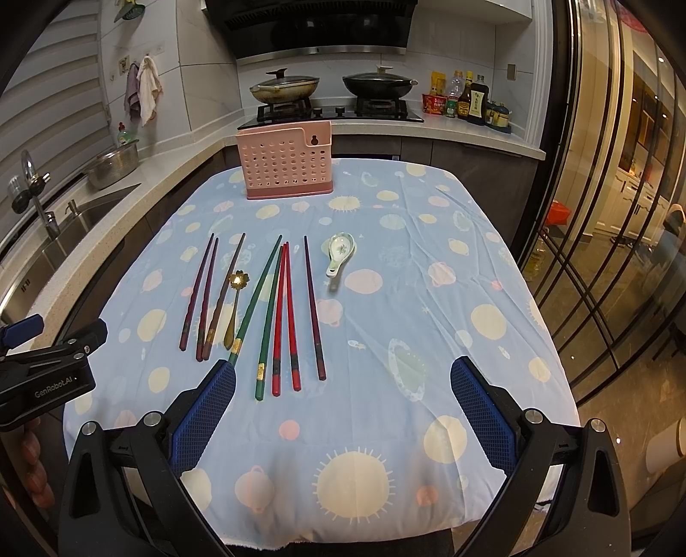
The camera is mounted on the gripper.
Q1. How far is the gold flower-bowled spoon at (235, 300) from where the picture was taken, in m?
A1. Relative to the camera, the gold flower-bowled spoon at (235, 300) sits at a depth of 0.326 m.

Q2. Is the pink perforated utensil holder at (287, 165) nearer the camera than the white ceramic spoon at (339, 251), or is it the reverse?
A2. Of the pink perforated utensil holder at (287, 165) and the white ceramic spoon at (339, 251), nearest the camera position is the white ceramic spoon.

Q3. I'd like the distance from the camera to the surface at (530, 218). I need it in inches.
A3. The surface at (530, 218) appears at a camera distance of 40.3 in.

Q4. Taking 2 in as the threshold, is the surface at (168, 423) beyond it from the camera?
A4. yes

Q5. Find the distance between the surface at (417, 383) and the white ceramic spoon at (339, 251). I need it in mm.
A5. The real-world distance between the surface at (417, 383) and the white ceramic spoon at (339, 251) is approximately 220 mm.

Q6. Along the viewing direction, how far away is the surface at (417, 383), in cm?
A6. Seen from the camera, the surface at (417, 383) lies at a depth of 24.5 cm.

